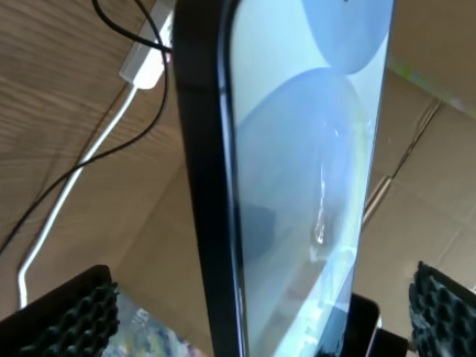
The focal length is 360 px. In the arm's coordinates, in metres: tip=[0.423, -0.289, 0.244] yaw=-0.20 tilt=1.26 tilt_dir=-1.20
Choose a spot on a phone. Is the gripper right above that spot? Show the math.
Phone: at (281, 23)
Going straight down, the gripper lands at: (251, 286)
Gap right in the picture ~ 0.037 m
Gap up in the picture ~ 0.058 m
Picture right, in the arm's axes = (cos(yaw), sin(yaw)) = (cos(-0.20), sin(-0.20)) = (0.980, -0.199)
Picture up, in the arm's axes = (-sin(yaw), cos(yaw)) = (0.199, 0.980)
Move = gap right * picture right + gap up * picture up = 0.037 * (0.980, -0.199) + 0.058 * (0.199, 0.980) = (0.048, 0.049) m
Target = tip + move = (0.423, -0.289) + (0.048, 0.049) = (0.471, -0.240) m
Distance to move = sqrt(0.048**2 + 0.049**2) = 0.069 m
Lined up (within 0.02 m)? 0.069 >= 0.02, so no
